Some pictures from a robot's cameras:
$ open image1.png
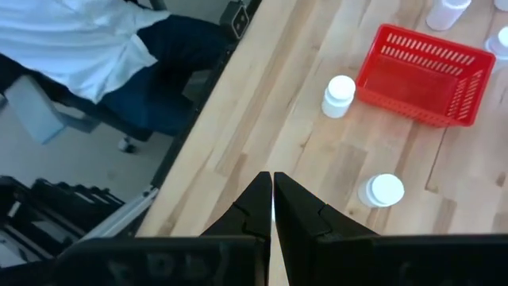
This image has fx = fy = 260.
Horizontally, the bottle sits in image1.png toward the right.
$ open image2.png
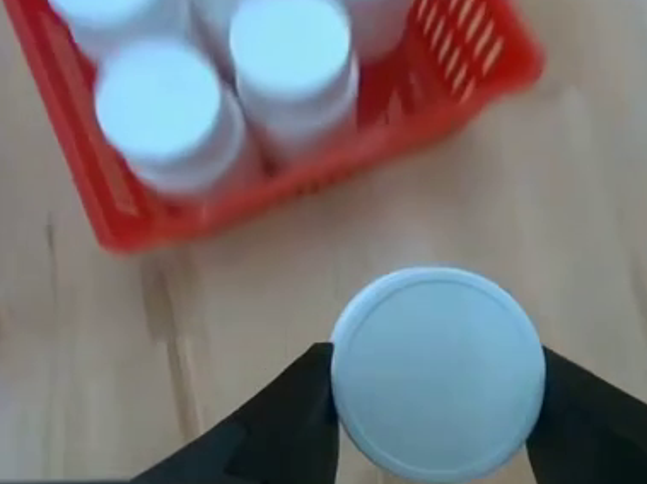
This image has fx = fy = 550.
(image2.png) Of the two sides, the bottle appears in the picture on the left.
